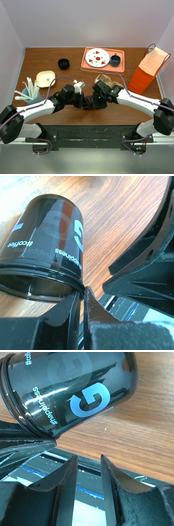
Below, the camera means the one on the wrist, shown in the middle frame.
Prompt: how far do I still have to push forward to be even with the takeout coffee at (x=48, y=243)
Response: 8 mm.

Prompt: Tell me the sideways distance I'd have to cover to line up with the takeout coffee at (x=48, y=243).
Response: 25 mm to the left.

